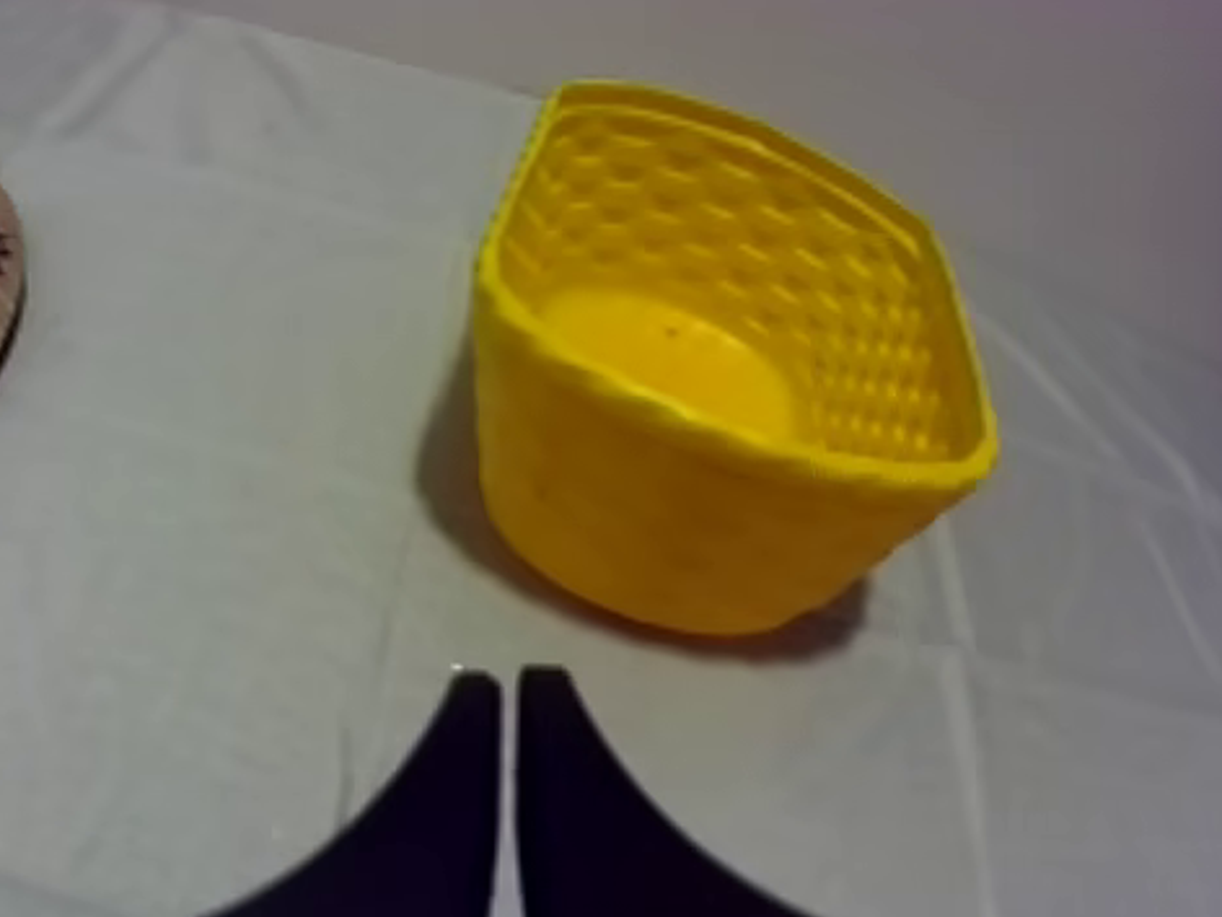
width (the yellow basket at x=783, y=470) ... 15.8 centimeters
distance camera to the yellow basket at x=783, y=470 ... 27.1 centimeters
